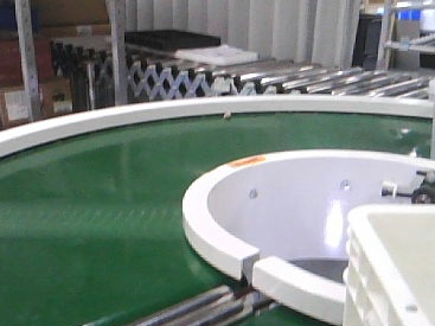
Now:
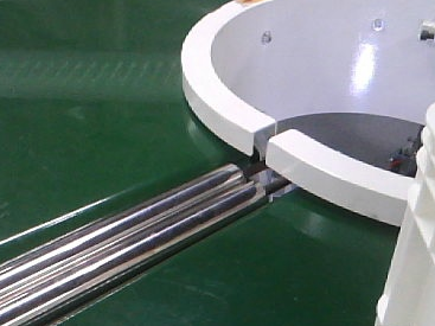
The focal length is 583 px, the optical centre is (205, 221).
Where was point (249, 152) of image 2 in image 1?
[238, 276]
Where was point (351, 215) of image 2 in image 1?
[323, 324]
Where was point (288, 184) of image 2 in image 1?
[272, 302]
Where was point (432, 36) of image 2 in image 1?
[390, 193]
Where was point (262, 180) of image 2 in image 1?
[249, 300]
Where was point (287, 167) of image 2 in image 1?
[270, 288]
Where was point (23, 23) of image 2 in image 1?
[50, 182]
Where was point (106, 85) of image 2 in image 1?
[119, 228]
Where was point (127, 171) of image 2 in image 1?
[137, 292]
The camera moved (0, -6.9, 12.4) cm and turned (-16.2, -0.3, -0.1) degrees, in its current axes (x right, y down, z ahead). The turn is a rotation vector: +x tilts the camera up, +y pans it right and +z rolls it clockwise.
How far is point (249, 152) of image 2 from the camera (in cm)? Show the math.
In image 1: (238, 276)
Lens distortion: small
With the camera's turn undone = (238, 276) rotated by (16.2, 0.3, 0.1) degrees = (242, 110)
Shift in y = 110 - 152 = -42 px
Pixels from centre = 110 - 221 = -111 px
Depth = (focal length * move down - pixels from centre * move ahead) / shift = (583 * (-6.9) - (-111) * 12.4) / (-42) = (-4022.7 - (-1376.4)) / (-42) = -2646.3 / (-42) = 63.0 cm
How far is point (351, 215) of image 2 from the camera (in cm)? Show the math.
In image 1: (323, 324)
Lens distortion: small
With the camera's turn undone = (323, 324) rotated by (16.2, 0.3, 0.1) degrees = (325, 158)
Shift in y = 158 - 215 = -57 px
Pixels from centre = 158 - 221 = -63 px
Depth = (focal length * move down - pixels from centre * move ahead) / shift = (583 * (-6.9) - (-63) * 12.4) / (-57) = (-4022.7 - (-781.2)) / (-57) = -3241.5 / (-57) = 56.9 cm
